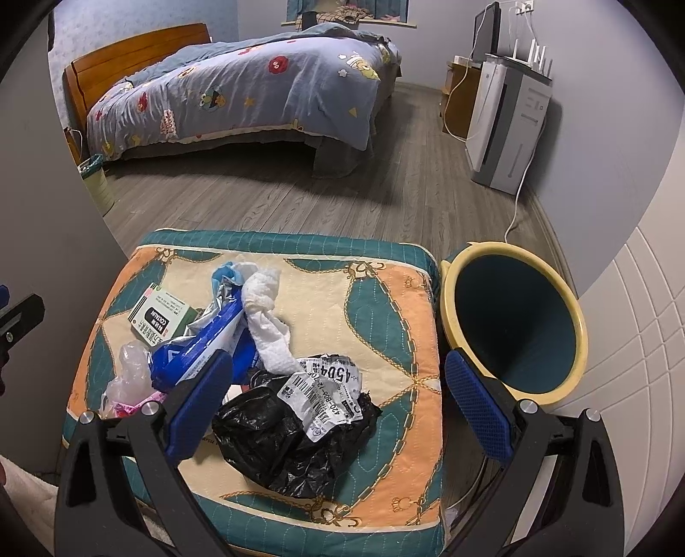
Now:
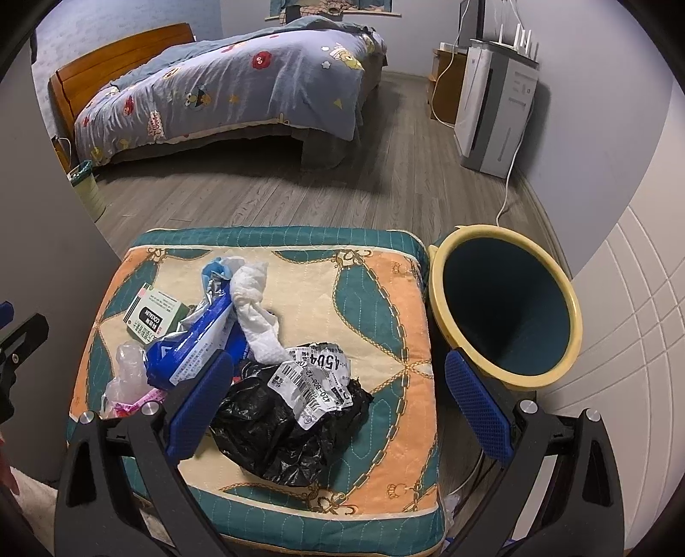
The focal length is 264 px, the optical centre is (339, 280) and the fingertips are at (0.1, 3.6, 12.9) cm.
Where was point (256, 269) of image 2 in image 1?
[269, 276]
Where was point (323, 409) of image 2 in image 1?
[332, 422]
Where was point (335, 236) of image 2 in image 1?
[348, 246]
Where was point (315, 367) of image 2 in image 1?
[326, 379]
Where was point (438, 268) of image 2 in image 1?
[450, 284]
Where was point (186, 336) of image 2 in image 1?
[194, 341]
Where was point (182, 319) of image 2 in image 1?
[189, 323]
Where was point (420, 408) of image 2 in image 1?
[428, 423]
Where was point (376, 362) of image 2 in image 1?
[387, 375]
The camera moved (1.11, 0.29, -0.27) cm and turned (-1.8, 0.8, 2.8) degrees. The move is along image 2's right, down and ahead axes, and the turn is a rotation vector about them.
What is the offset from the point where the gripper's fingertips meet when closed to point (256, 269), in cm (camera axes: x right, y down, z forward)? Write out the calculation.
Same point in image 1: (269, 276)
Lens distortion: small
Corrected for the turn = (269, 276) rotated by (1.8, -0.8, -2.8) degrees = (265, 271)
Parallax in x = 265 − 256 = 9 px, too small to triangulate
Depth by eye ≈ 26.9 cm
Right of the camera ≈ -8.8 cm
Down from the camera ≈ -1.1 cm
Offset = (right, down, depth) − fingertips = (-8.8, -1.1, 26.9) − (0.1, 3.6, 12.9) = (-8.9, -4.7, 14.0) cm
Between the fingers? no
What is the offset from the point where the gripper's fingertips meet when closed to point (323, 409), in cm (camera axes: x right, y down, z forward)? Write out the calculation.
Same point in image 1: (332, 422)
Lens distortion: too large to triangulate
Depth by eye ≈ 20.3 cm
Right of the camera ≈ -1.4 cm
Down from the camera ≈ 10.8 cm
Offset = (right, down, depth) − fingertips = (-1.4, 10.8, 20.3) − (0.1, 3.6, 12.9) = (-1.5, 7.2, 7.4) cm
Between the fingers? no
